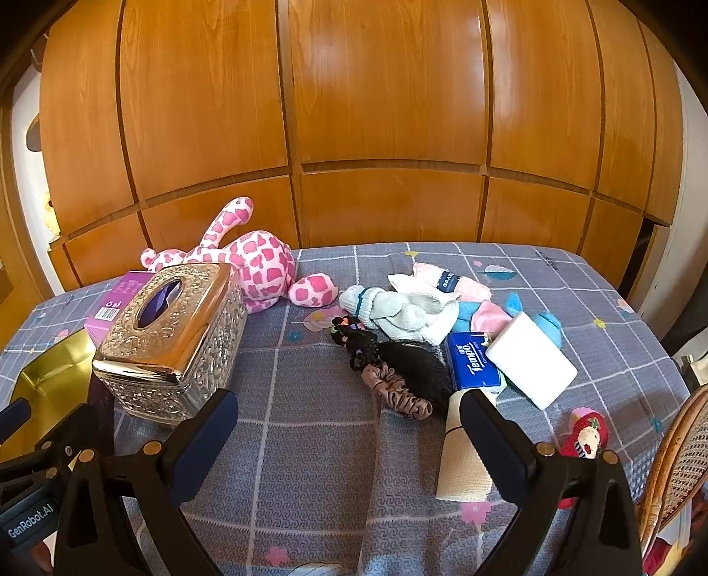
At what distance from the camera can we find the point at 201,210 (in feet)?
1.619

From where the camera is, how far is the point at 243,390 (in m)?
0.273

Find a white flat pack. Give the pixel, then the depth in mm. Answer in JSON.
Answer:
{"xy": [531, 359], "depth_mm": 225}

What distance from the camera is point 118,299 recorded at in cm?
24.9

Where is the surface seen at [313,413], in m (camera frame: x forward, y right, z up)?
(0.253, -0.034, -0.101)

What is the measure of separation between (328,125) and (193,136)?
0.891 ft

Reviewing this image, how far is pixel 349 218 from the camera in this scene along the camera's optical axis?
0.537 m

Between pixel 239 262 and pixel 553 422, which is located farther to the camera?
pixel 239 262

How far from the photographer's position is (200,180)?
1.494 feet

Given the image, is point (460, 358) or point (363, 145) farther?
point (363, 145)

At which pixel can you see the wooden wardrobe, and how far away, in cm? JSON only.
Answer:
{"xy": [354, 111], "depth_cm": 39.9}

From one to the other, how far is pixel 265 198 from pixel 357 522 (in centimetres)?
53.8

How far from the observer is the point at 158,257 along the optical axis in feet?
1.078

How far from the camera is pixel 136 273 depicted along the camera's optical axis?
0.293m

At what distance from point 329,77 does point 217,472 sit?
1.931ft

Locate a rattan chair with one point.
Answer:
[677,465]

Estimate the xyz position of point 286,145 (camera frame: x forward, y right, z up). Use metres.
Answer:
(0.433, -0.116, 0.305)

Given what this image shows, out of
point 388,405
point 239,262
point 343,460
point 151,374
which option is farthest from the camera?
point 239,262

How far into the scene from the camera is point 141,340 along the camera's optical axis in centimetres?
18.5

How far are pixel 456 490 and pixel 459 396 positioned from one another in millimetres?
93

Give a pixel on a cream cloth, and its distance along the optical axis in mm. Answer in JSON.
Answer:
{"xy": [460, 465], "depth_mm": 175}

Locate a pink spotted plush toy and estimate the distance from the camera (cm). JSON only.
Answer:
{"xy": [257, 266], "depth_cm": 31.0}

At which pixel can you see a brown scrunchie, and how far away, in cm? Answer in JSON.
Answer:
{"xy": [394, 390], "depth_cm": 24.2}
